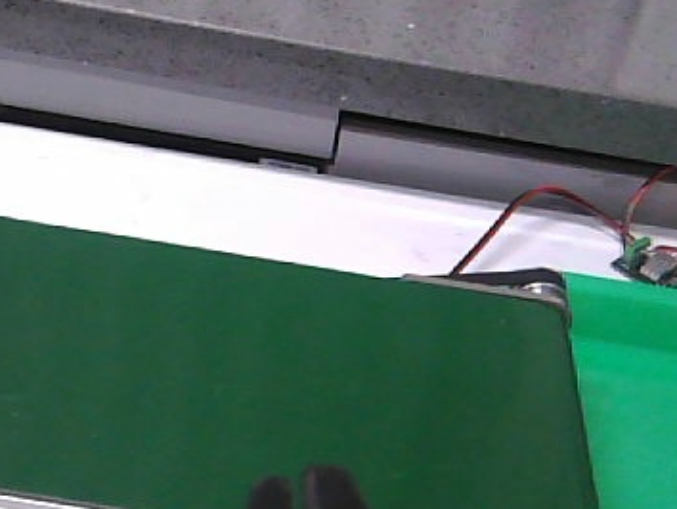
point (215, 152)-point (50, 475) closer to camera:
point (50, 475)
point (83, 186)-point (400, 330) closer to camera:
point (400, 330)
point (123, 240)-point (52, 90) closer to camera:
point (123, 240)
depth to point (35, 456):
12.9 inches
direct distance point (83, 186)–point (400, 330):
10.1 inches
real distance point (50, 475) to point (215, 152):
13.3 inches
